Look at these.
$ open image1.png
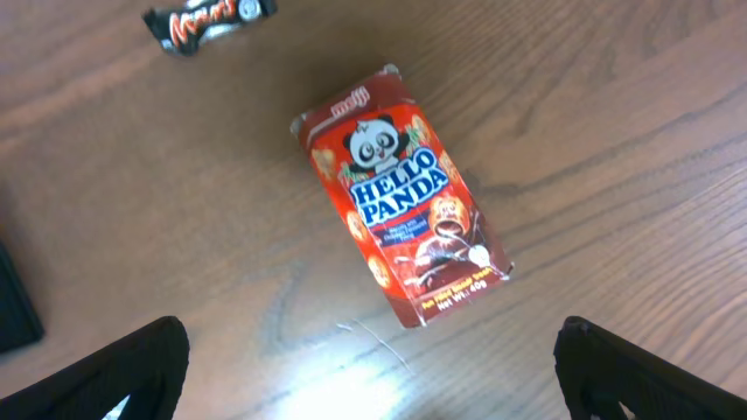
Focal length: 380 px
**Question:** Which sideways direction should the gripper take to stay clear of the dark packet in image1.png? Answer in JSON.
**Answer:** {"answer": "right"}

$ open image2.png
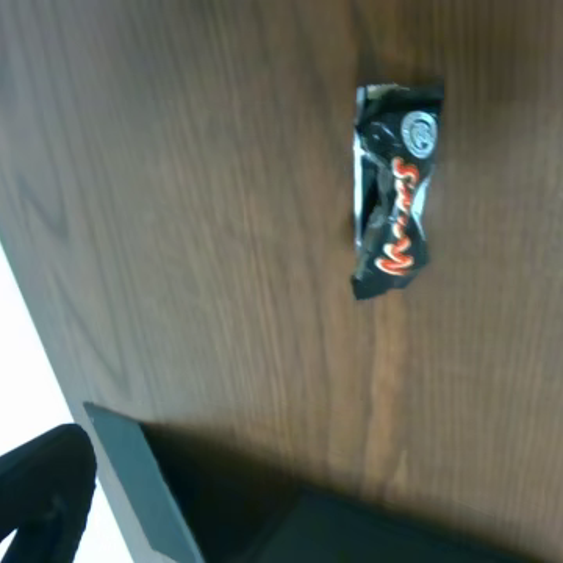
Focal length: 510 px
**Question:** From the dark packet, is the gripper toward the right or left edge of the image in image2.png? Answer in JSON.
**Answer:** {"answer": "left"}

